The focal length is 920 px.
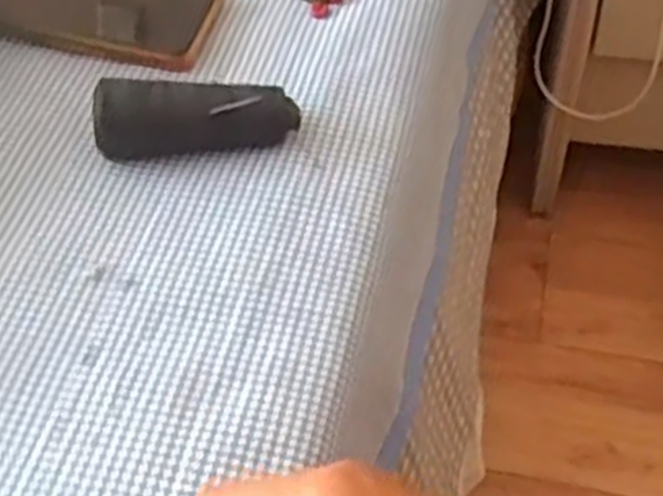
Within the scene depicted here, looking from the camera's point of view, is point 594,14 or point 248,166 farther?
point 594,14

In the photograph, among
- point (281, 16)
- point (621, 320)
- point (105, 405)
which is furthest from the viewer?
point (621, 320)

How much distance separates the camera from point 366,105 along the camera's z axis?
21.47 inches

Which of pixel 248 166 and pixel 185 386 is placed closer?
pixel 185 386

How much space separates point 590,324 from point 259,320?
670 mm

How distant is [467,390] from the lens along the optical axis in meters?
0.718

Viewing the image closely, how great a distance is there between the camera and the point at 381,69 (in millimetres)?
565

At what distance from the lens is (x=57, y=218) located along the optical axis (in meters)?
0.493

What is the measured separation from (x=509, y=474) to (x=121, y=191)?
57.1 centimetres

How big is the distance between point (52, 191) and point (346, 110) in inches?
6.81

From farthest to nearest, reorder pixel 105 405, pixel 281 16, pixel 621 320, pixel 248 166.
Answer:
pixel 621 320 → pixel 281 16 → pixel 248 166 → pixel 105 405

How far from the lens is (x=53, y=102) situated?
543mm

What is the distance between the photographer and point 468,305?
731 millimetres

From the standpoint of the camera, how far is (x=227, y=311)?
1.493ft

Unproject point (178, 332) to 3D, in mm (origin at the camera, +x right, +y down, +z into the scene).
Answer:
(-74, 41, 446)

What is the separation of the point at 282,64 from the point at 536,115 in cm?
57.0

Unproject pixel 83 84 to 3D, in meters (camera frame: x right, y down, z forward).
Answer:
(-0.149, -0.098, 0.553)

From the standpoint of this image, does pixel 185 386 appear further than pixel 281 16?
No

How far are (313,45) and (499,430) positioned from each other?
522mm

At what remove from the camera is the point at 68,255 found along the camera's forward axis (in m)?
0.477

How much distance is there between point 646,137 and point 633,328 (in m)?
0.215

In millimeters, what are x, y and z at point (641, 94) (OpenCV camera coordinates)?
(330, -163, 968)

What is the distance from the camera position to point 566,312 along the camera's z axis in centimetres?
104.7
